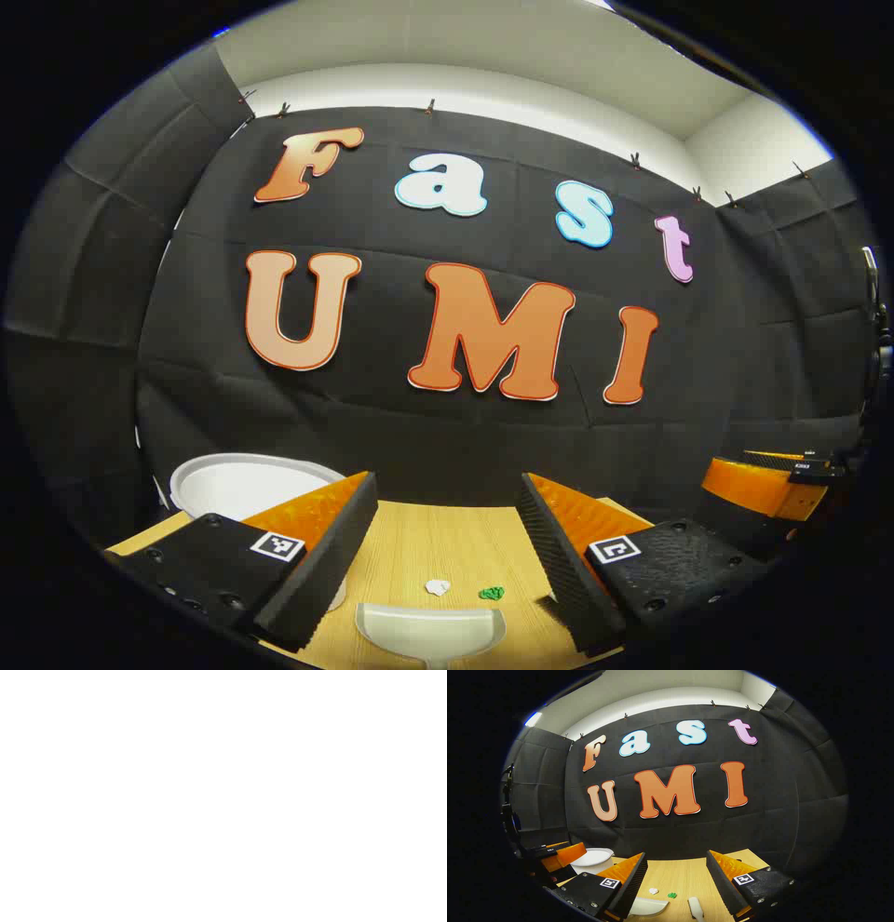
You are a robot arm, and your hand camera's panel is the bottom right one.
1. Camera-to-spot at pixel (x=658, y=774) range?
64.5 cm
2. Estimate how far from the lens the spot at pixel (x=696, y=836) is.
64.1 cm
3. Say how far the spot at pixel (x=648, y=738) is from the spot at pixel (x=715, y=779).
49.8 cm
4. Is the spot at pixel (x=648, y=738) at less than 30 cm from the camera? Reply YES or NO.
NO
